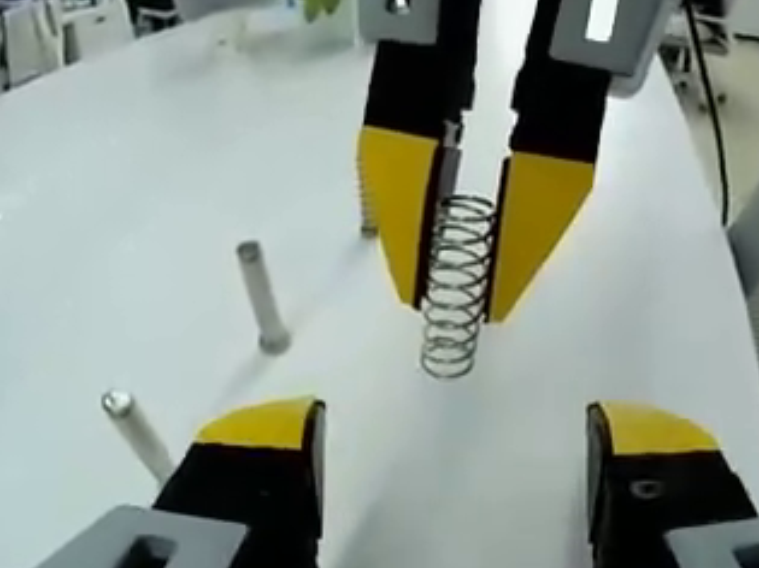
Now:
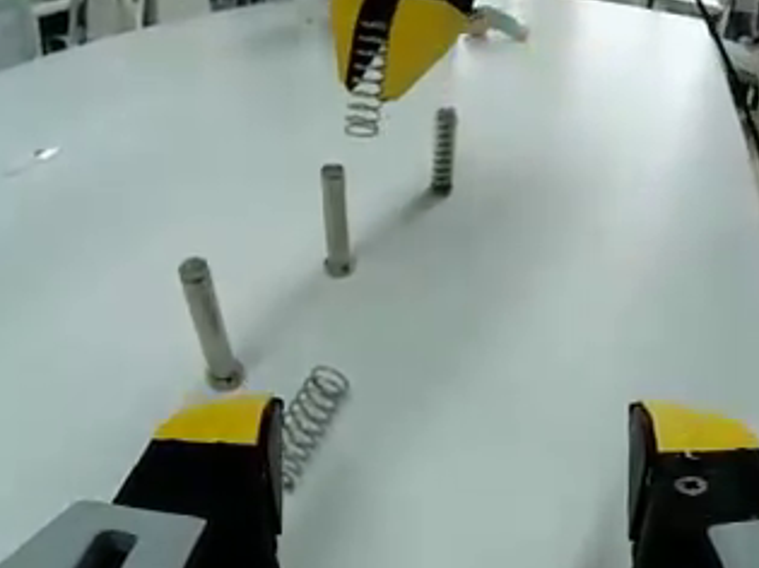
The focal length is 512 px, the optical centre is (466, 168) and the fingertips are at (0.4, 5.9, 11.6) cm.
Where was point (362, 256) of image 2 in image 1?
[301, 324]
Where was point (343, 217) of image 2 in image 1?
[269, 296]
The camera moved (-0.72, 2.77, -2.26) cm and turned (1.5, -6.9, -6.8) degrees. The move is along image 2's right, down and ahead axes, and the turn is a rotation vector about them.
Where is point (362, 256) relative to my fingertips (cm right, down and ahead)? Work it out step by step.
Same point in image 1: (301, 324)
Lens distortion: too large to triangulate
Depth by eye ≈ 27.1 cm
Right of the camera ≈ -5.6 cm
Down from the camera ≈ 4.8 cm
From the fingertips = (right, down, depth) - fingertips = (-5.6, 4.8, 27.1) - (0.4, 5.9, 11.6) = (-6.0, -1.1, 15.5) cm
Would closing now pinch that exact spot? no
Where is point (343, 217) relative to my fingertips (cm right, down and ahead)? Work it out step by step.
Same point in image 1: (269, 296)
Lens distortion: noticeable, but triangulation still works here
With the camera's turn undone = (269, 296) rotated by (-1.5, 6.9, 6.8) degrees = (322, 285)
Disparity in y = 285 - 217 = 68 px
Pixels from centre = 285 - 168 = 117 px
Depth = (focal length · move down - pixels from centre · move ahead) / disparity = (512 · 2.77 - 117 · (-2.26)) / 68 = (1418.24 - (-264.42)) / 68 = 1682.66 / 68 = 24.7 cm
Right of the camera ≈ -6.1 cm
Down from the camera ≈ 2.5 cm
From the fingertips = (right, down, depth) - fingertips = (-6.1, 2.5, 24.7) - (0.4, 5.9, 11.6) = (-6.5, -3.4, 13.1) cm
Would closing now pinch that exact spot? no
